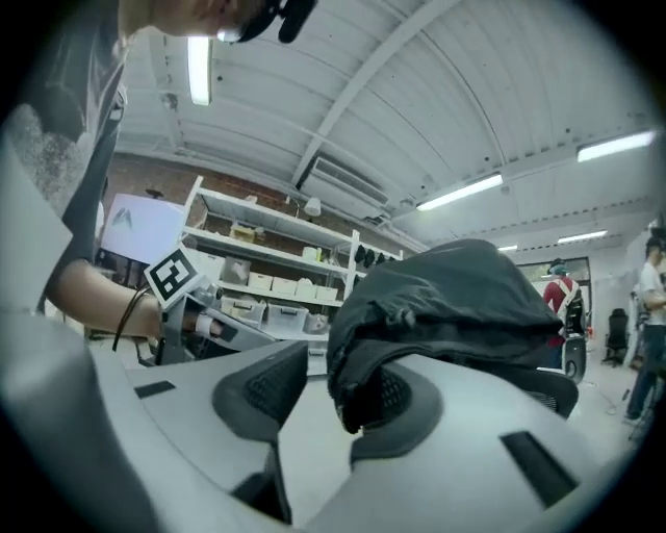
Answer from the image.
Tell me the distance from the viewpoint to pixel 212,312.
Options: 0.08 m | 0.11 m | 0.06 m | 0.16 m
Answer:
0.16 m
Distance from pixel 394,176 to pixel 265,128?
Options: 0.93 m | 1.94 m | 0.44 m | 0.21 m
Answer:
1.94 m
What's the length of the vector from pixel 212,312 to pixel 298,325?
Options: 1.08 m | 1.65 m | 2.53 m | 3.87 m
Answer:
1.65 m
